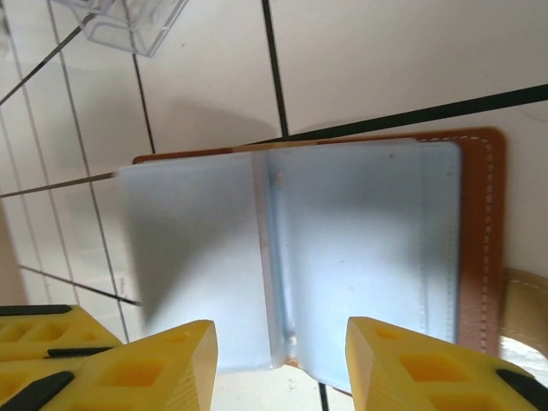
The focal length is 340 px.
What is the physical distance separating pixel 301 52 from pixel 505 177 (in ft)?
0.26

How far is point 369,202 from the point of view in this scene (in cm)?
11.1

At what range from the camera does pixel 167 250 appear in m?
0.16

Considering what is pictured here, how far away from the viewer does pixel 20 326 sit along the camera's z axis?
0.11 meters

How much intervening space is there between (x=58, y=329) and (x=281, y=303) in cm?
8.1

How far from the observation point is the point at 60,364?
94 millimetres

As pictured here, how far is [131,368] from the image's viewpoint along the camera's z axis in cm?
7.0

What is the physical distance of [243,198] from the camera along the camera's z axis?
0.459ft

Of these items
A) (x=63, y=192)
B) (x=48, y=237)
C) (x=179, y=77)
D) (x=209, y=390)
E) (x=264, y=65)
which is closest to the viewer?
(x=209, y=390)

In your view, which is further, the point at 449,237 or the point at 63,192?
the point at 63,192

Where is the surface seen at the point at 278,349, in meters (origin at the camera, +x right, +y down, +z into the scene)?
(0.002, 0.062, 0.146)

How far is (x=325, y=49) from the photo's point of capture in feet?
0.40

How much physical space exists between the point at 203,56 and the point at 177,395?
145mm

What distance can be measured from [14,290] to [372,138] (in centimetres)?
61.3

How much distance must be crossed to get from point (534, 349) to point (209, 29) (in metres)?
0.17

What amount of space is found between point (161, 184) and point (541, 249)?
13.8cm

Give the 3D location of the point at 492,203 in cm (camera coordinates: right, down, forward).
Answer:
(6.1, -0.1, 9.5)

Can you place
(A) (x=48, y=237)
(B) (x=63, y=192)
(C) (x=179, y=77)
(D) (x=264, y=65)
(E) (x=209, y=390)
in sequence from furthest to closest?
(A) (x=48, y=237) → (B) (x=63, y=192) → (C) (x=179, y=77) → (D) (x=264, y=65) → (E) (x=209, y=390)

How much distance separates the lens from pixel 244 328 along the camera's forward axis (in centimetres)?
14.8

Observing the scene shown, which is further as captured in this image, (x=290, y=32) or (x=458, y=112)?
(x=290, y=32)

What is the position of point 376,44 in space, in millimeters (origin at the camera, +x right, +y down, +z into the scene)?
(33, -52, 110)

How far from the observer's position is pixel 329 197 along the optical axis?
119 mm

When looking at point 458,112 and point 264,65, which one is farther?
point 264,65
